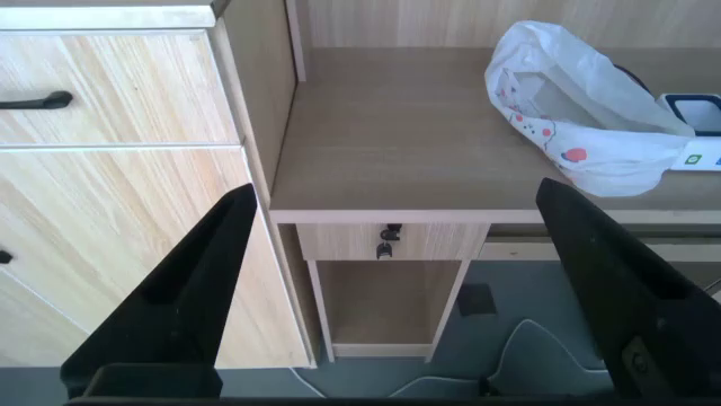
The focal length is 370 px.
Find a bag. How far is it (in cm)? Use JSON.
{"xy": [567, 99], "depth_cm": 62.8}
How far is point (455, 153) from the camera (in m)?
0.56
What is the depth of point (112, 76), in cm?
34.1
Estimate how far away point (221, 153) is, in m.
0.41
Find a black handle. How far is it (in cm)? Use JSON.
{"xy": [59, 99], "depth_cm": 34.8}
